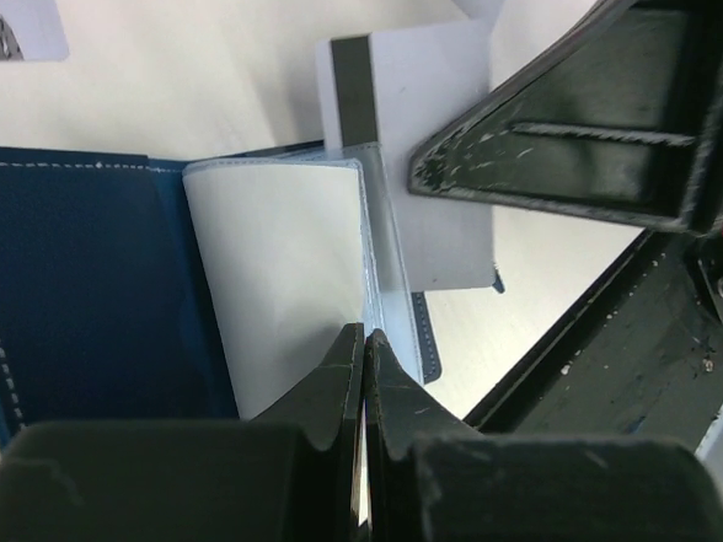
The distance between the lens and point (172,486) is 31 millimetres.
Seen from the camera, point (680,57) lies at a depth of 132 millimetres.
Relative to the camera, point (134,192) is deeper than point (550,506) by 101 millimetres.
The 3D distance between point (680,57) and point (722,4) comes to 14 millimetres.
